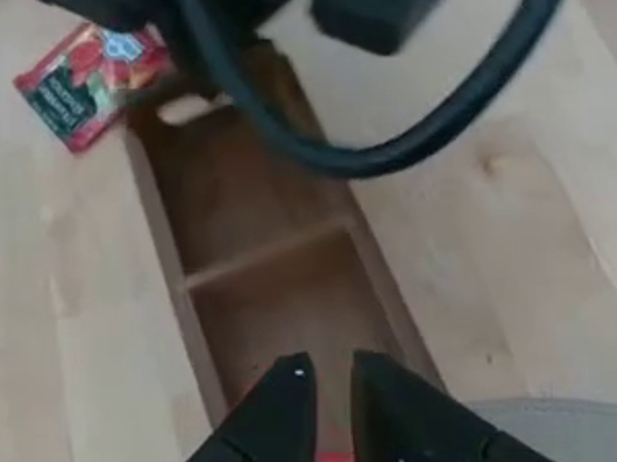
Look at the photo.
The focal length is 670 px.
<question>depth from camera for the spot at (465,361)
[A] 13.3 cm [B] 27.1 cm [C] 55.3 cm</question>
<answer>[B]</answer>
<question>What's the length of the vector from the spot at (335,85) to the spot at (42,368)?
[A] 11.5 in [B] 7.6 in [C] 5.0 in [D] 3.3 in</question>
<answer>[B]</answer>
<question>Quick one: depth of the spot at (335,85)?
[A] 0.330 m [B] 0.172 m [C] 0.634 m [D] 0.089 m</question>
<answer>[A]</answer>
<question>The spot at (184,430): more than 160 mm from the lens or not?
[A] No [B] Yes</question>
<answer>[B]</answer>
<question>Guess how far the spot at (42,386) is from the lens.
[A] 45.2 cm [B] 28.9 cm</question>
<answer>[B]</answer>
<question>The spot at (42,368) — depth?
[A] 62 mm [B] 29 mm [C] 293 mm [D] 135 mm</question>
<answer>[C]</answer>
